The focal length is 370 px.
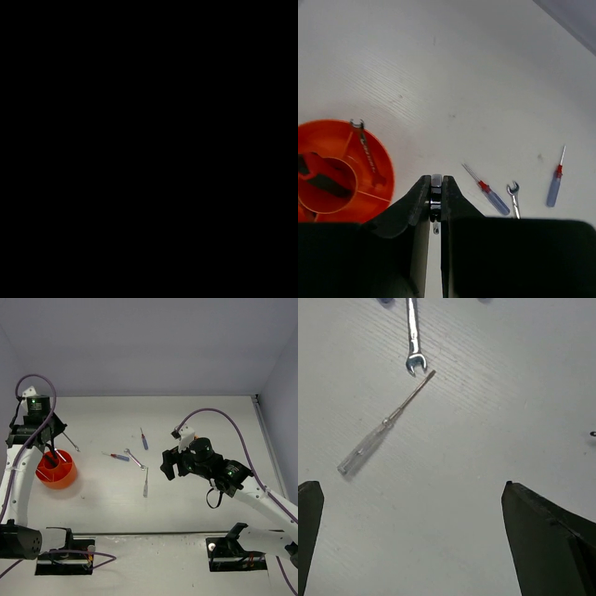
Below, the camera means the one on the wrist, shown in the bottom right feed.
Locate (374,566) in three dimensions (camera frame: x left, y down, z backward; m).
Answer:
(0.068, 0.113, -0.341)

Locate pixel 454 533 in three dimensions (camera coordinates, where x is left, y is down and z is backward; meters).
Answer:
(-0.006, 0.079, -0.342)

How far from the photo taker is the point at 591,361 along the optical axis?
0.35 meters

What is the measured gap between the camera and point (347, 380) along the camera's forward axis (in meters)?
0.36

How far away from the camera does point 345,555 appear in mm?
343

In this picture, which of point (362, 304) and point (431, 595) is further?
point (362, 304)

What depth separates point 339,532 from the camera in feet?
1.14

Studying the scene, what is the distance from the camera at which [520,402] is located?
35.4cm

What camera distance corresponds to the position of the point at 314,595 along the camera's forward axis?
34.0 cm

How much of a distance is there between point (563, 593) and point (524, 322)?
0.32 m

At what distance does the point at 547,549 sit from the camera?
10.1cm

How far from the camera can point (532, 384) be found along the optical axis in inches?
13.98

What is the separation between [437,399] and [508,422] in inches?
2.78

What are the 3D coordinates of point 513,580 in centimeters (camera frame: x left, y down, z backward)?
(-5.8, 11.9, -33.4)

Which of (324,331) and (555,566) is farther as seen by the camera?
(324,331)

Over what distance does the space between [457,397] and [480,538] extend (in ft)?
0.44

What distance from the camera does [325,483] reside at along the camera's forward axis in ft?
1.16

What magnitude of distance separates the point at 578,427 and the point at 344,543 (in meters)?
0.25

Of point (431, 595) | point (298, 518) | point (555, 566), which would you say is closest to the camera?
point (555, 566)

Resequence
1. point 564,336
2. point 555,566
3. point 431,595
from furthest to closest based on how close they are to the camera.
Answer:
point 564,336 → point 431,595 → point 555,566

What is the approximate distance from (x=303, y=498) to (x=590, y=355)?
1.032 feet

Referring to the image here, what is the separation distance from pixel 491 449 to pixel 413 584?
0.472 feet
